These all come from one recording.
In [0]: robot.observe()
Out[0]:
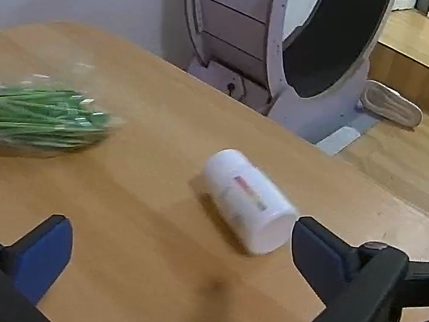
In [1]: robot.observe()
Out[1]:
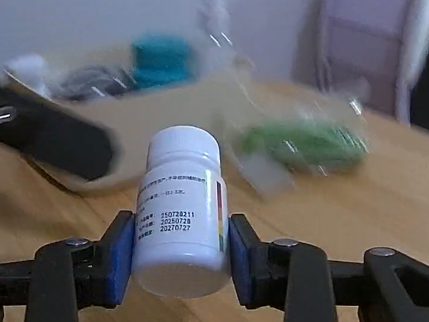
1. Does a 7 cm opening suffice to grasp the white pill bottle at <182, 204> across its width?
yes
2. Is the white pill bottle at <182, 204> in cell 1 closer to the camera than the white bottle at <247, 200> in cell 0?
yes
